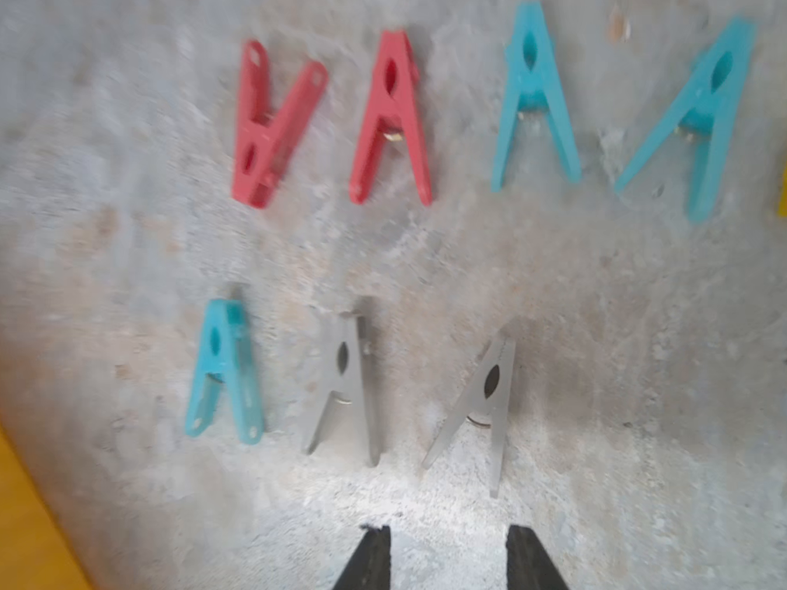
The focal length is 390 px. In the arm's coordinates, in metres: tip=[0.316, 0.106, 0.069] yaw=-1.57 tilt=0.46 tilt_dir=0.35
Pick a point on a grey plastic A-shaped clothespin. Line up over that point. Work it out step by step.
Grey plastic A-shaped clothespin: at (486, 393)
Going straight down, the gripper lands at: (476, 452)
Offset right in the image: about 0.005 m
Offset up in the image: about 0.025 m
Image right, in the arm's axes = (cos(yaw), sin(yaw)) = (cos(-1.57), sin(-1.57)) = (0.001, -1.000)
Image up, in the arm's axes = (-sin(yaw), cos(yaw)) = (1.000, 0.001)
Move = offset right * image right + offset up * image up = 0.005 * (0.001, -1.000) + 0.025 * (1.000, 0.001) = (0.025, -0.005) m
Goal = tip + move = (0.316, 0.106) + (0.025, -0.005) = (0.341, 0.101) m
Length of the move = sqrt(0.025^2 + (-0.005)^2) = 0.025 m
Already lined up (within 0.02 m)? 0.025 >= 0.02, so no
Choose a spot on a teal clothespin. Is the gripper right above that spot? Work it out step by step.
Teal clothespin: at (704, 108)
Going straight down, the gripper lands at: (476, 452)
Offset right in the image: about 0.071 m
Offset up in the image: about 0.111 m
Image right, in the arm's axes = (cos(yaw), sin(yaw)) = (cos(-1.57), sin(-1.57)) = (0.001, -1.000)
Image up, in the arm's axes = (-sin(yaw), cos(yaw)) = (1.000, 0.001)
Move = offset right * image right + offset up * image up = 0.071 * (0.001, -1.000) + 0.111 * (1.000, 0.001) = (0.111, -0.071) m
Goal = tip + move = (0.316, 0.106) + (0.111, -0.071) = (0.427, 0.035) m
Length of the move = sqrt(0.111^2 + (-0.071)^2) = 0.132 m
Lined up (within 0.02 m)? 0.132 >= 0.02, so no
